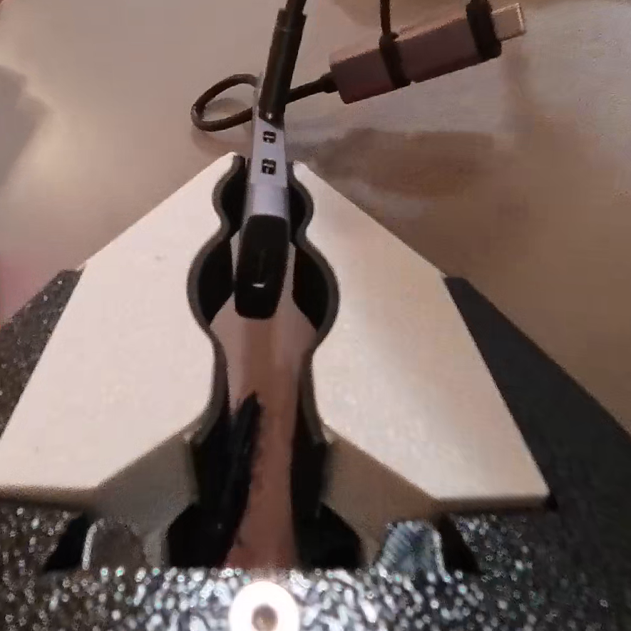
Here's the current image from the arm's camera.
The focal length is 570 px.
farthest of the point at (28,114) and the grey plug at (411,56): point at (28,114)
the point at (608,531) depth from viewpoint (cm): 6.9
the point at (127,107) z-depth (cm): 25.6
